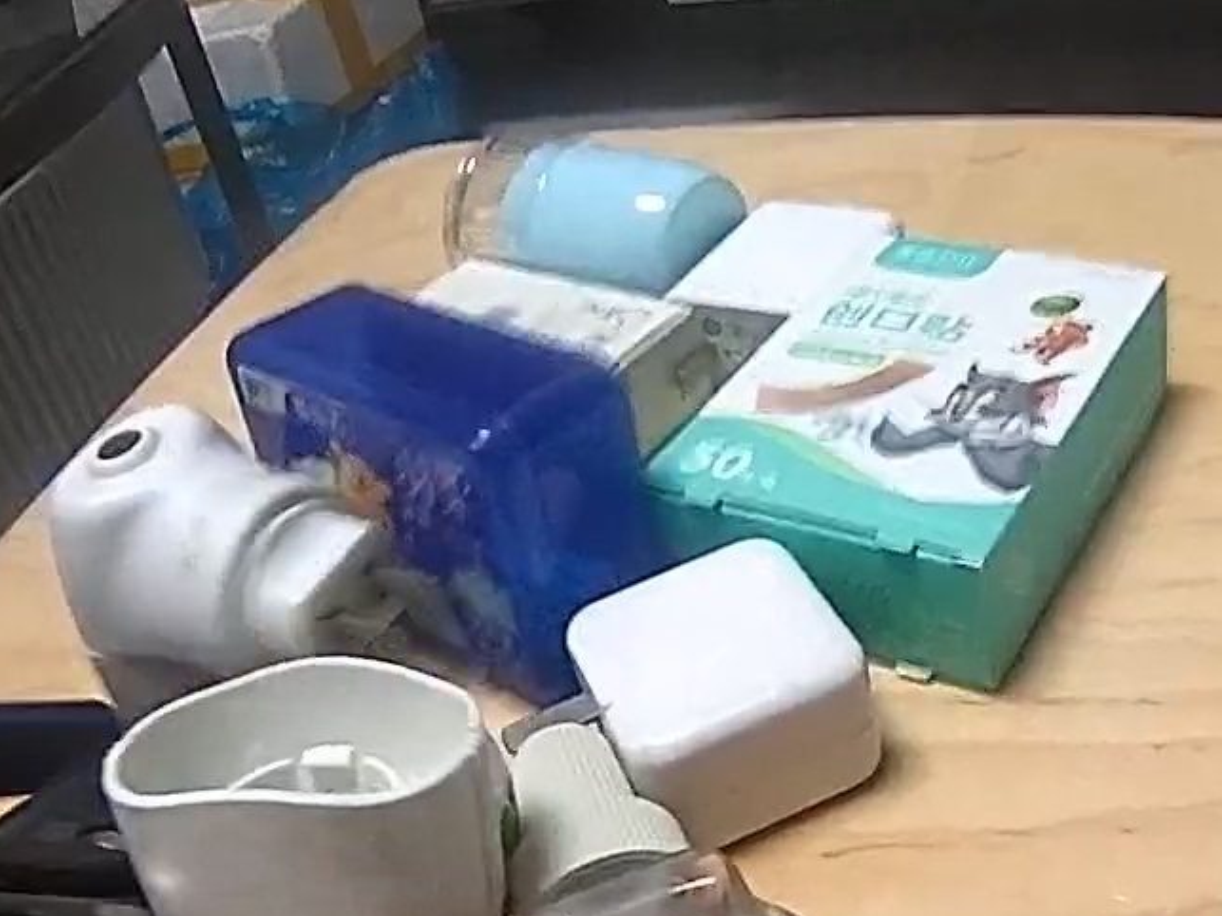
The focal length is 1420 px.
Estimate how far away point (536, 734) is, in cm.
22.3
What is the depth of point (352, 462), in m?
0.251
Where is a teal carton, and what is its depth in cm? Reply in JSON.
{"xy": [935, 426], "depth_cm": 24.8}
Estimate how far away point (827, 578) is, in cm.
24.1
